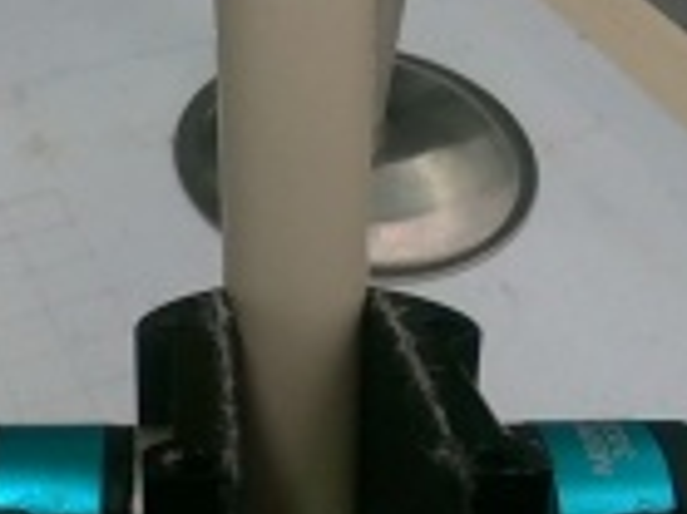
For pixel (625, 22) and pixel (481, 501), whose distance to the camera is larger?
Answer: pixel (625, 22)
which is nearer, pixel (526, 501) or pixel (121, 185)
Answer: pixel (526, 501)
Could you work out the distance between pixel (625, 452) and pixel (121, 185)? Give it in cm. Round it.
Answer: 36
